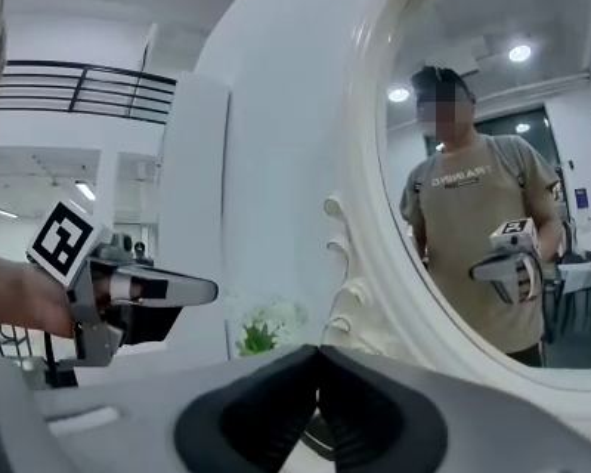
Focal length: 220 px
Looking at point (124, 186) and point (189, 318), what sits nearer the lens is point (189, 318).
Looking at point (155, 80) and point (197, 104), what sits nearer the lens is point (197, 104).
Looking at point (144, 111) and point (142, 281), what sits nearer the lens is point (142, 281).
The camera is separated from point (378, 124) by 29.7cm.
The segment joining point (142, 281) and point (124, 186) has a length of 416.9cm.
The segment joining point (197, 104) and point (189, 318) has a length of 94.2cm.
